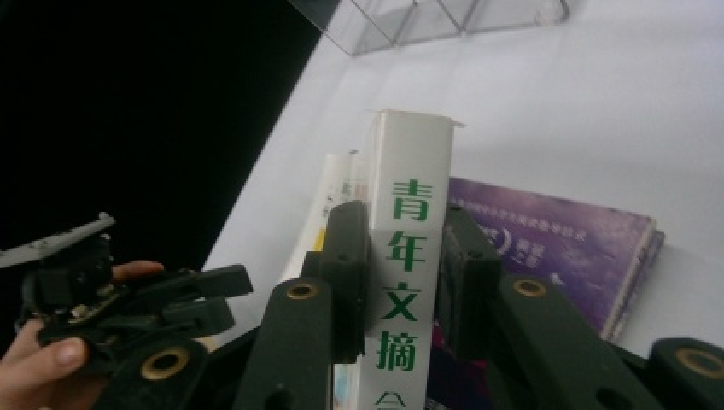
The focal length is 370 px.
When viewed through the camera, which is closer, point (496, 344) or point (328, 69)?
point (496, 344)

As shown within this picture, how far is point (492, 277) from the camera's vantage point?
0.077 m

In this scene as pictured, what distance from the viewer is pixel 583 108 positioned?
7.57 inches

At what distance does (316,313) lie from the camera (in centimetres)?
6.6

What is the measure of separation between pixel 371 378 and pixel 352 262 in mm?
35

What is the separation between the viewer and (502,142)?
219 millimetres

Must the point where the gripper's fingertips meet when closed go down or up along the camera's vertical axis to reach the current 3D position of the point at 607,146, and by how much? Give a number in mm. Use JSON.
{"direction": "up", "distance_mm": 37}

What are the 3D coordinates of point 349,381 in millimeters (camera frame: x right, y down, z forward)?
(-3, 48, 101)

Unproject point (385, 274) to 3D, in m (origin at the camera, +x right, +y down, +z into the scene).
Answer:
(0.006, 0.016, 0.090)

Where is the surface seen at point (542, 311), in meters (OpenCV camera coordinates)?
(0.032, 0.019, 0.066)

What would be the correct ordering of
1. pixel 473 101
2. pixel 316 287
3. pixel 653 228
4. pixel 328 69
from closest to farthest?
1. pixel 316 287
2. pixel 653 228
3. pixel 473 101
4. pixel 328 69

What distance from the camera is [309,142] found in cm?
39.2

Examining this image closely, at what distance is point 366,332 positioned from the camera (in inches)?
3.58

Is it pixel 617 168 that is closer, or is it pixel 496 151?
pixel 617 168

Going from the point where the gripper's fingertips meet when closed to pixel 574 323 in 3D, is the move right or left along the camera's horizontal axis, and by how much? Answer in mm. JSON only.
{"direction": "right", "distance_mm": 27}

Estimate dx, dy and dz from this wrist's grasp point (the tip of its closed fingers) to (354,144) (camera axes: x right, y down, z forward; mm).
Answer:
(-15, -64, 219)

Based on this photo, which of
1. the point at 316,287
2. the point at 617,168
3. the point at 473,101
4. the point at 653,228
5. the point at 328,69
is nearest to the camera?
the point at 316,287

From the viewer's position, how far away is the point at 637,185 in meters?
0.161

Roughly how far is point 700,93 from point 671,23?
0.044 meters

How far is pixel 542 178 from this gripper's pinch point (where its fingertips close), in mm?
121

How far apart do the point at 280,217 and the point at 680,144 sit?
12.31 inches

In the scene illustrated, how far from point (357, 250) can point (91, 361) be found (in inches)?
9.32

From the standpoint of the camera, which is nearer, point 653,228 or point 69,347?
point 653,228

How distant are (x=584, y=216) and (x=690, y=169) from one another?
44 mm

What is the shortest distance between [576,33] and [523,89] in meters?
0.040

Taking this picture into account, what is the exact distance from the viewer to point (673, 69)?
169 millimetres

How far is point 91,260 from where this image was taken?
268 mm
